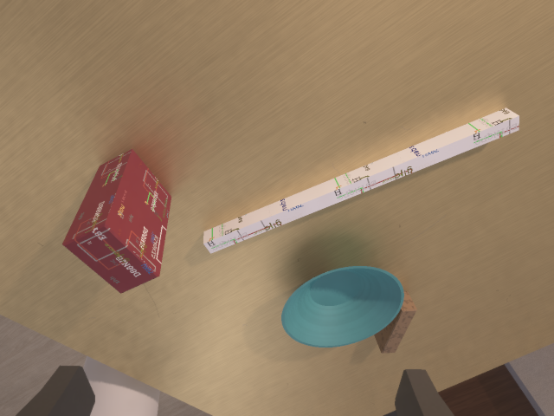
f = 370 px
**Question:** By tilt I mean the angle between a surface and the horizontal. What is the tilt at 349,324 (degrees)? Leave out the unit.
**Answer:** 41

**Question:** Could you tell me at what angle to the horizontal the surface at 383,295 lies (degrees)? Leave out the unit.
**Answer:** 41

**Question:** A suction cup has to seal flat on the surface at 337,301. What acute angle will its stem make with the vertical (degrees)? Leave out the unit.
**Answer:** 2

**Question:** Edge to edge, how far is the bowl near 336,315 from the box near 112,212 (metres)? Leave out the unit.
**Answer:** 0.109

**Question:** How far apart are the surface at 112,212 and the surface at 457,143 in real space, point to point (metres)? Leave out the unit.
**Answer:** 0.203

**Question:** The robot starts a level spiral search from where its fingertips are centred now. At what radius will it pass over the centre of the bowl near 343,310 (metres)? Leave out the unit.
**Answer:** 0.158

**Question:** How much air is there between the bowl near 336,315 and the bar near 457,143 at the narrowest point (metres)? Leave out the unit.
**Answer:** 0.048

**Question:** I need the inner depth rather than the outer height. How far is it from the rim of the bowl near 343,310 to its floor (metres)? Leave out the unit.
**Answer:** 0.023

